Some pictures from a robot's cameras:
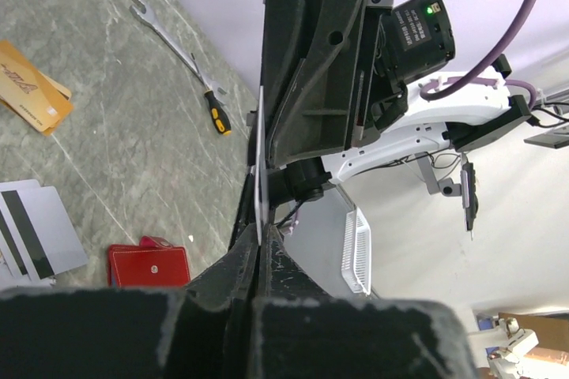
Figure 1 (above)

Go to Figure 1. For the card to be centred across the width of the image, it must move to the right.
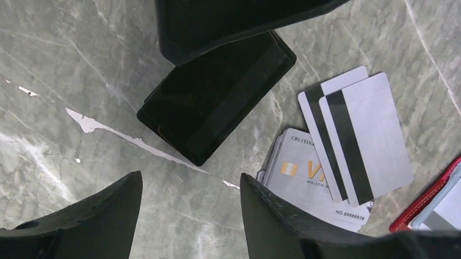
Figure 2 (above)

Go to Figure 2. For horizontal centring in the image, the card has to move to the left.
